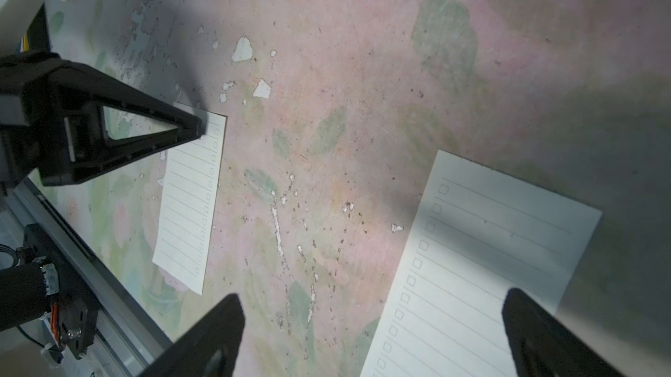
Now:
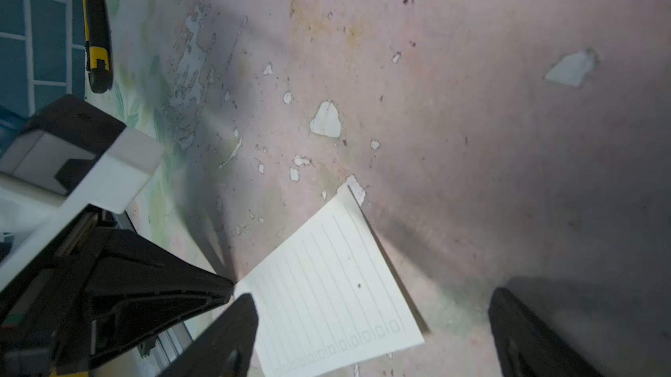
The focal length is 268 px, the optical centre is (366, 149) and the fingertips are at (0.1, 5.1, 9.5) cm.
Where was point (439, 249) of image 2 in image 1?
[314, 100]
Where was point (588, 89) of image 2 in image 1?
out of view
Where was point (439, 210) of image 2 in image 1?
[311, 77]
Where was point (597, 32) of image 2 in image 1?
out of view
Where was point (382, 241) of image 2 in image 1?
[283, 113]
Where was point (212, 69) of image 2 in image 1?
[155, 45]
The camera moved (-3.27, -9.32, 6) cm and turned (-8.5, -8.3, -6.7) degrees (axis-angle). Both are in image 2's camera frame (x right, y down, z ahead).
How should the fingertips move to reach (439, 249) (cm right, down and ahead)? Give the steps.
Same point in image 1: (314, 100)
Lens distortion: small
With the camera's turn undone = (314, 100) rotated by (8.5, 8.3, 6.7) degrees = (361, 55)
Parallax in y = 55 − 249 = -194 px
Pixels from centre = 55 − 149 = -94 px
Depth = (focal length × move down − pixels from centre × move ahead) / parallax = (268 × (-9.32) − (-94) × 6) / (-194) = (-2497.76 − (-564)) / (-194) = -1933.76 / (-194) = 10.0 cm
Right of the camera ≈ 2.7 cm
Down from the camera ≈ 3.5 cm
Offset = (right, down, depth) − fingertips = (2.7, 3.5, 10.0) − (0.1, 5.1, 9.5) = (2.6, -1.6, 0.5) cm
Is that point where the fingertips would close? maybe
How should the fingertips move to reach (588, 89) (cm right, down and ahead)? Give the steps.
Same point in image 1: out of view, so can't triangulate
Depth ≈ 7.8 cm
Right of the camera ≈ 6.5 cm
Down from the camera ≈ -1.6 cm
Offset = (right, down, depth) − fingertips = (6.5, -1.6, 7.8) − (0.1, 5.1, 9.5) = (6.4, -6.7, -1.7) cm
Is that point where the fingertips would close? no
